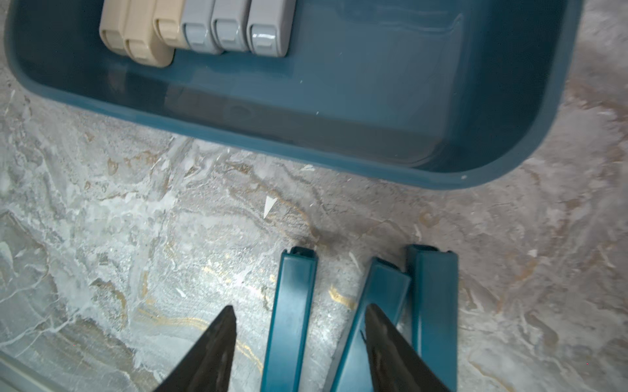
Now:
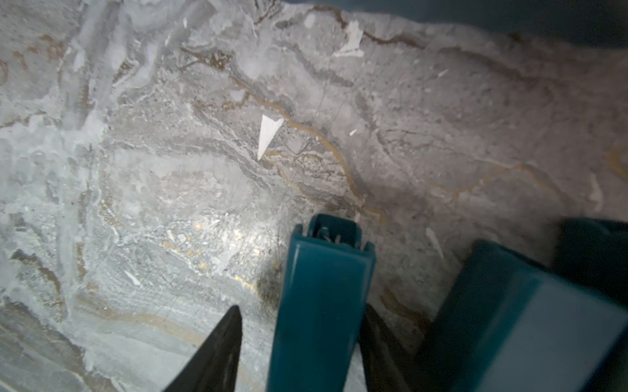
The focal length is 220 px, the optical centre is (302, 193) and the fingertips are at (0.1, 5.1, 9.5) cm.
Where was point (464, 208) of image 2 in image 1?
[364, 241]
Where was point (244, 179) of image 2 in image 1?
[256, 229]
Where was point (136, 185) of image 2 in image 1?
[191, 233]
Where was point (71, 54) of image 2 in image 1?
[161, 161]
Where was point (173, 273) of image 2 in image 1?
[209, 287]
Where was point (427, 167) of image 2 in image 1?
[347, 221]
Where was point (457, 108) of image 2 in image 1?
[356, 195]
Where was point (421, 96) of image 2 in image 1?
[340, 189]
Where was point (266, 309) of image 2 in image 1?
[266, 305]
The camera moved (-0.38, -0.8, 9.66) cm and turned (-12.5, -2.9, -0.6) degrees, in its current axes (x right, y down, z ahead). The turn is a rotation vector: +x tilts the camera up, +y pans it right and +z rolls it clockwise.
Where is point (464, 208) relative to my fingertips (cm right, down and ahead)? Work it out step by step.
In image 1: (364, 241)
Lens distortion: small
With the camera's turn undone = (364, 241) rotated by (12.5, 2.9, 0.6) degrees = (374, 193)
Shift in x = 374 - 464 = -90 px
Pixels from centre = 374 - 302 = 72 px
Depth = (focal length * move right - pixels from centre * move ahead) / shift = (220 * (-0.38) - 72 * 9.66) / (-90) = (-83.6 - 695.52) / (-90) = -779.12 / (-90) = 8.7 cm
Right of the camera = (x - centre x) * depth / focal length = (464 - 302) * 8.7 / 220 = 6.4 cm
Down from the camera = (y - centre y) * depth / focal length = (208 - 193) * 8.7 / 220 = 0.6 cm
From the fingertips = (right, down, depth) - fingertips = (6.4, 0.6, 8.7) - (0.1, 5.1, 9.5) = (6.3, -4.5, -0.8) cm
Between the fingers? no
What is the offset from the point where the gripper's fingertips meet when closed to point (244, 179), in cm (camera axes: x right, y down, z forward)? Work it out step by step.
In image 1: (256, 229)
Lens distortion: small
With the camera's turn undone = (256, 229) rotated by (12.5, 2.9, 0.6) degrees = (268, 180)
Shift in x = 268 - 244 = 24 px
Pixels from centre = 268 - 302 = -34 px
Depth = (focal length * move right - pixels from centre * move ahead) / shift = (220 * (-0.38) - (-34) * 9.66) / 24 = (-83.6 - (-328.44)) / 24 = 244.84 / 24 = 10.2 cm
Right of the camera = (x - centre x) * depth / focal length = (244 - 302) * 10.2 / 220 = -2.7 cm
Down from the camera = (y - centre y) * depth / focal length = (179 - 193) * 10.2 / 220 = -0.6 cm
From the fingertips = (right, down, depth) - fingertips = (-2.7, -0.6, 10.2) - (0.1, 5.1, 9.5) = (-2.8, -5.7, 0.7) cm
Between the fingers? no
